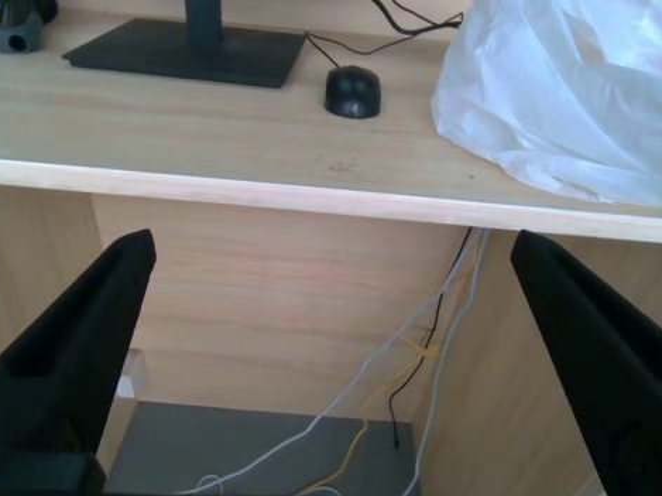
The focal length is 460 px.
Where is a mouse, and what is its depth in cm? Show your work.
Location: (352, 82)
Opposite edges: (326, 93), (380, 93)
Size in the image = 380 - 326 = 54 px
Real size ≈ 4.6 cm
Depth = focal length * real size / size in the image = 460 * 4.6 / 54 = 39.2 cm
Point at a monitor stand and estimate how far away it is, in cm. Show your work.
Location: (195, 50)
Opposite edges: (112, 30), (300, 49)
Size in the image = sqrt((300 - 112)^2 + (49 - 30)^2) = 189 px
Real size ≈ 21.5 cm
Depth = focal length * real size / size in the image = 460 * 21.5 / 189 = 52.3 cm
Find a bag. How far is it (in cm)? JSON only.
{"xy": [587, 96], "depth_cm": 28.3}
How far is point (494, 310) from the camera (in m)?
0.74
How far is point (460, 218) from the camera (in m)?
0.30
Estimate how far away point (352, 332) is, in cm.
96.9
